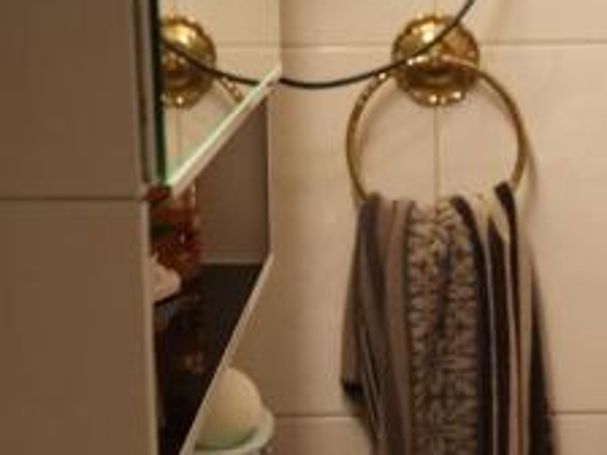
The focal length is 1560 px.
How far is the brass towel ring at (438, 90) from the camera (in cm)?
150.7
